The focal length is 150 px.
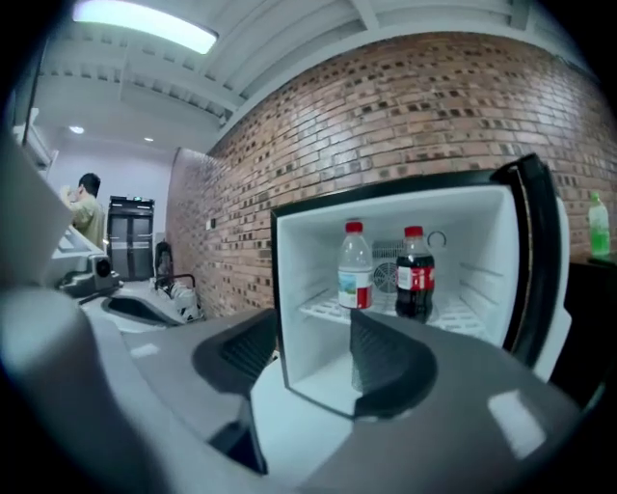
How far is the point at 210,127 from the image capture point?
1371 millimetres

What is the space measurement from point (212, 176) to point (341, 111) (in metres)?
1.565

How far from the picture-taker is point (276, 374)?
351mm

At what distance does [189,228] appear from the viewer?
1.955 meters

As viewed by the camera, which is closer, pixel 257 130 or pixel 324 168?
pixel 324 168

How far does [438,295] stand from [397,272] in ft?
0.655

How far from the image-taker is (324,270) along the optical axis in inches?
16.01

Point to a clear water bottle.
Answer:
(354, 268)

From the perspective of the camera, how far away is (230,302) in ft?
3.793

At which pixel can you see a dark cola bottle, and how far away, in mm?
[414,274], 179 mm

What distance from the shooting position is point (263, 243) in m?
0.887

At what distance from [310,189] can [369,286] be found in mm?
577

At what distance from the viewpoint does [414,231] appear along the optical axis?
7.65 inches

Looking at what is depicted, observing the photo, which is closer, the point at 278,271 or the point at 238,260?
the point at 278,271

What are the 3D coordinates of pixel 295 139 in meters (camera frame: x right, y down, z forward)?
(-0.088, -0.602, 0.750)

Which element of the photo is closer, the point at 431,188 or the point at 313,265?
the point at 431,188

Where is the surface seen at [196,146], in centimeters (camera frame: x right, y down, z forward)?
(-155.9, -130.3, 145.8)

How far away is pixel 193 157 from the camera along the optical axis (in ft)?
7.129

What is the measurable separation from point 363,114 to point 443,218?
637 millimetres
